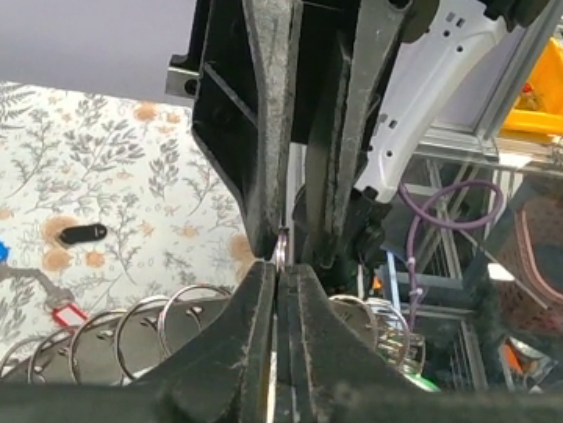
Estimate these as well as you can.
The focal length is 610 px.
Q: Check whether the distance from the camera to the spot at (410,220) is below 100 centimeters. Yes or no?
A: yes
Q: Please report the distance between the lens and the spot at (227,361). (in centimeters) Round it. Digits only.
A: 9
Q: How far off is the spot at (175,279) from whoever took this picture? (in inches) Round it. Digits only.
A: 25
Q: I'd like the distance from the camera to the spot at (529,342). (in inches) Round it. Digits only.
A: 26
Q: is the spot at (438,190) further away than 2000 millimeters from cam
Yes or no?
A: no
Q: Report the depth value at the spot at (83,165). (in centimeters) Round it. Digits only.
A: 73
